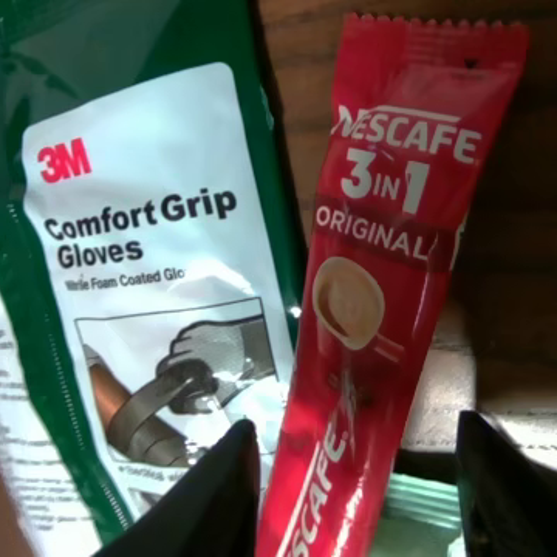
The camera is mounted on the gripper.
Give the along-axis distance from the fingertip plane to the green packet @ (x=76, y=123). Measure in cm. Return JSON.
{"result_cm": 4.1}

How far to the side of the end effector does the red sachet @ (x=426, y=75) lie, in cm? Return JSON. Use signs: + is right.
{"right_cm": 1.2}

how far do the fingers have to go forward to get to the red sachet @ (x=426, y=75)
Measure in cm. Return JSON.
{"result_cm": 1.0}

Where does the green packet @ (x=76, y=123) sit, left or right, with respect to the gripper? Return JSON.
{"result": "left"}

